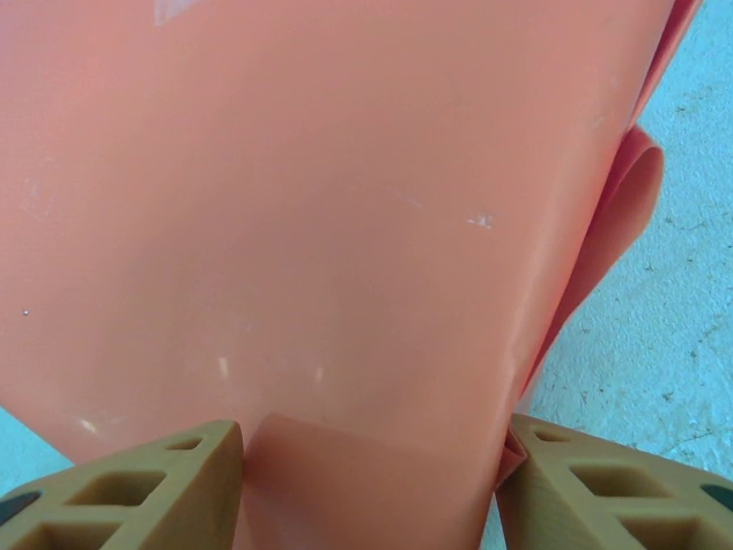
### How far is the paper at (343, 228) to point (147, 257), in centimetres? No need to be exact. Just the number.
6

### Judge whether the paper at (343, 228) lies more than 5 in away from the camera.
No

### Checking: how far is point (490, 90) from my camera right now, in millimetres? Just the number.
80

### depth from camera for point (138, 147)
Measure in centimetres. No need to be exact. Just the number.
12

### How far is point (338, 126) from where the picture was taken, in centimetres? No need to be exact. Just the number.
9

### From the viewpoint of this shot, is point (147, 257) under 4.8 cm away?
No

